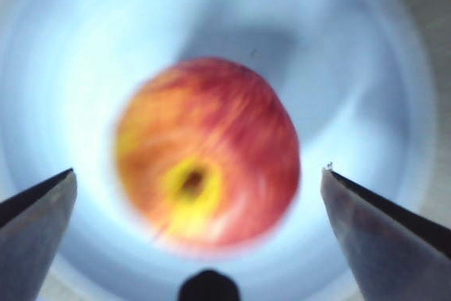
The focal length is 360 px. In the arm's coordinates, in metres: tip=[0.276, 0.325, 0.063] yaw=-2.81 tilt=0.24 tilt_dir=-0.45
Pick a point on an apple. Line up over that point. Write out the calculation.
Apple: at (210, 174)
Going straight down, the gripper lands at: (203, 178)
Gap right in the image ≈ 0.005 m
Gap up in the image ≈ 0.008 m
Image right, in the arm's axes = (cos(yaw), sin(yaw)) = (cos(-2.81), sin(-2.81)) = (-0.946, -0.326)
Image up, in the arm's axes = (-sin(yaw), cos(yaw)) = (0.326, -0.946)
Move = gap right × image right + gap up × image up = 0.005 × (-0.946, -0.326) + 0.008 × (0.326, -0.946) = (-0.002, -0.009) m
Target = tip + move = (0.276, 0.325) + (-0.002, -0.009) = (0.274, 0.316) m
Distance to move = √((-0.002)² + (-0.009)²) = 0.009 m
Lined up before the move (within 0.02 m)? 0.009 < 0.02, so yes
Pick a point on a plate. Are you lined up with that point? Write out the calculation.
Plate: at (48, 79)
Going straight down, the gripper lands at: (203, 178)
Gap right in the image ≈ -0.091 m
Gap up in the image ≈ 0.028 m
Image right, in the arm's axes = (cos(yaw), sin(yaw)) = (cos(-2.81), sin(-2.81)) = (-0.946, -0.326)
Image up, in the arm's axes = (-sin(yaw), cos(yaw)) = (0.326, -0.946)
Move = gap right × image right + gap up × image up = -0.091 × (-0.946, -0.326) + 0.028 × (0.326, -0.946) = (0.095, 0.003) m
Target = tip + move = (0.276, 0.325) + (0.095, 0.003) = (0.371, 0.328) m
Distance to move = √(0.095² + 0.003²) = 0.095 m
Lined up (within 0.02 m)? 0.095 ≥ 0.02, so no
